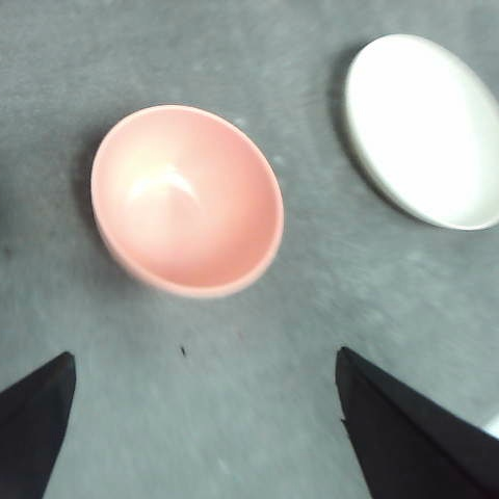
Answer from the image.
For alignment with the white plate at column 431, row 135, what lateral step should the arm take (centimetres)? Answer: 22.0 right
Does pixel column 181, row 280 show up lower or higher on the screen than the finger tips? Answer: higher
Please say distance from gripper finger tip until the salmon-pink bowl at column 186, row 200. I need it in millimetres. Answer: 221
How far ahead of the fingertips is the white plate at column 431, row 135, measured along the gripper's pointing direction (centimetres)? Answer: 37.4
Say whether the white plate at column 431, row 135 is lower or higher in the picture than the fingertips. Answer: higher
